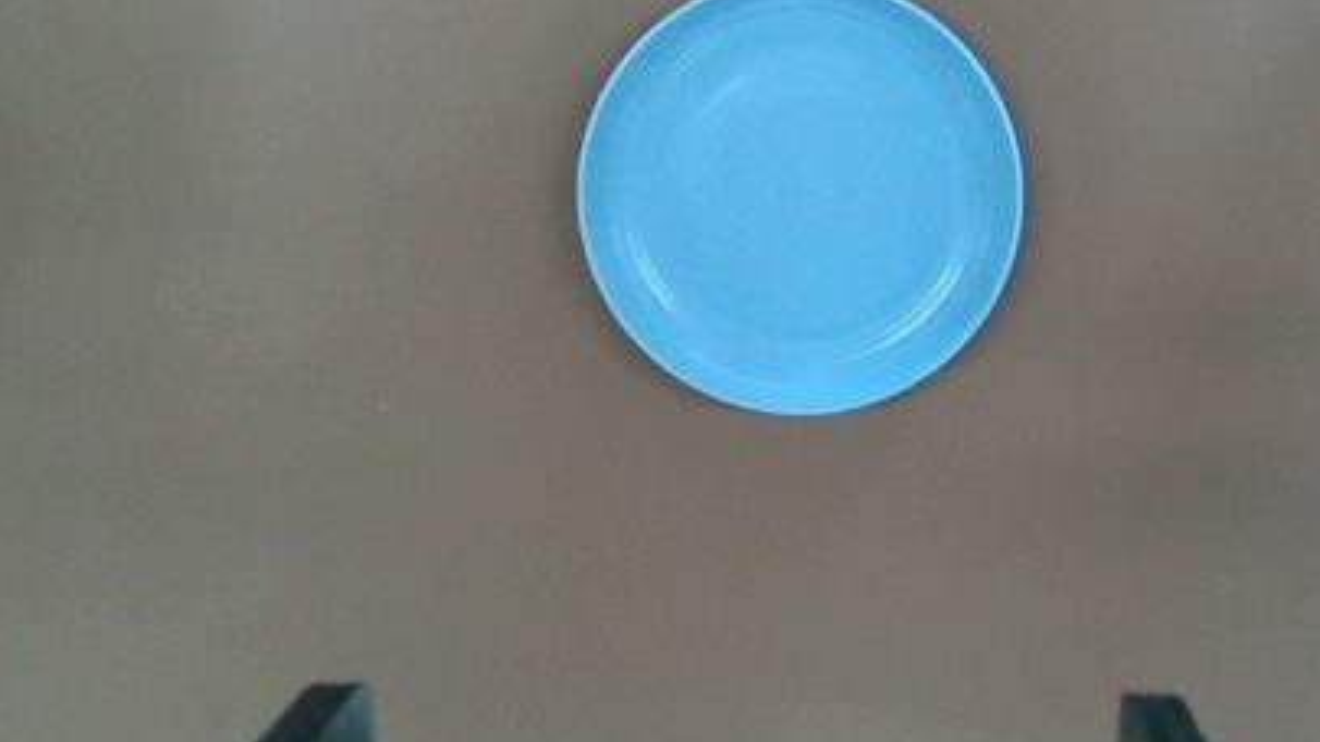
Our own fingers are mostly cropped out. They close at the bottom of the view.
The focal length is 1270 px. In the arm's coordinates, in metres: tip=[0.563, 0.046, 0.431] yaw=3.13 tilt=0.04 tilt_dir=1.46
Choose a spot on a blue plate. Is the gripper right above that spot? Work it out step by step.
Blue plate: at (802, 161)
Spot straight below the gripper: (813, 244)
Gap right in the picture ≈ -0.004 m
Gap up in the picture ≈ 0.039 m
Picture right, in the arm's axes = (cos(yaw), sin(yaw)) = (cos(3.13), sin(3.13)) = (-1.000, 0.012)
Picture up, in the arm's axes = (-sin(yaw), cos(yaw)) = (-0.012, -1.000)
Move = gap right × picture right + gap up × picture up = -0.004 × (-1.000, 0.012) + 0.039 × (-0.012, -1.000) = (0.004, -0.039) m
Target = tip + move = (0.563, 0.046) + (0.004, -0.039) = (0.567, 0.007) m
Distance to move = √(0.004² + (-0.039)²) = 0.039 m
Lined up (within 0.02 m)? 0.039 ≥ 0.02, so no
